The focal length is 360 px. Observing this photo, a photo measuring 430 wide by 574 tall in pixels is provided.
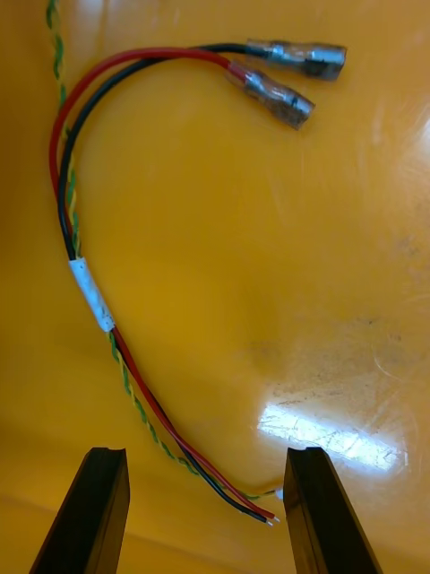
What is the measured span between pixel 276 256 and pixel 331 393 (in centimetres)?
5.3

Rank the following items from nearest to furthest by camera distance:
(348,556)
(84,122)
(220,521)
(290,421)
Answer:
(348,556)
(84,122)
(290,421)
(220,521)

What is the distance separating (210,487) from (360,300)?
0.094 meters

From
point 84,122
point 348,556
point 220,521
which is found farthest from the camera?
point 220,521

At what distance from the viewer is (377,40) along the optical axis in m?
0.081

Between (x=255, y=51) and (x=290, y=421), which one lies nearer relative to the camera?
(x=255, y=51)

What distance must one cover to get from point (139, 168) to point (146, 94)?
0.018 metres

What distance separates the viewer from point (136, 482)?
5.49 inches

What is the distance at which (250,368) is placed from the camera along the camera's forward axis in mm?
117

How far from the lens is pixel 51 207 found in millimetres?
98

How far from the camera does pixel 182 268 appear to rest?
4.10 inches

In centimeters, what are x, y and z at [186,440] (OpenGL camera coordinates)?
(-0.8, -5.7, -13.1)

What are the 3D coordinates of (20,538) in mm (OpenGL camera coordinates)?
(-74, -99, -138)

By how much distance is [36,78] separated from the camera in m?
0.086

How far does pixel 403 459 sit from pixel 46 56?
0.562 feet

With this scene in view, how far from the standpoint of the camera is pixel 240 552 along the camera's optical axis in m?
0.155

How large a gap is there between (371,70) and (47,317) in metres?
0.113

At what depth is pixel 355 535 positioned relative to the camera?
73 mm

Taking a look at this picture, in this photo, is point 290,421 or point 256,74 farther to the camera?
point 290,421

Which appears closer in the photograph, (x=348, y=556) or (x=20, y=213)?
(x=348, y=556)

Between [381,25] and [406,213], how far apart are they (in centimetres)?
4.5

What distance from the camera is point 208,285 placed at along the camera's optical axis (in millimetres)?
106

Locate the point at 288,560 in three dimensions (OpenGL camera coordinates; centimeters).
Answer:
(3.6, -12.3, -15.6)
